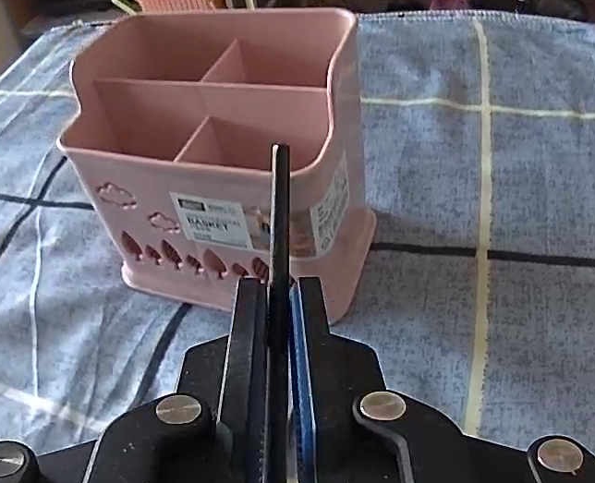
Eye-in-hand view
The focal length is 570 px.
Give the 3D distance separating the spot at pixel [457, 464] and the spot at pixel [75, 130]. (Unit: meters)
0.277 m
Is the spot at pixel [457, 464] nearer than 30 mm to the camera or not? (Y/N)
N
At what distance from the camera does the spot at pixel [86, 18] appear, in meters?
1.395 m
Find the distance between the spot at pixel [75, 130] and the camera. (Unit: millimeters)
290 mm
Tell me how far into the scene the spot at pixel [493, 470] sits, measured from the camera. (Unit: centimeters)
7.3 cm
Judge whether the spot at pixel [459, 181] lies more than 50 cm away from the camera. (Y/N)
N
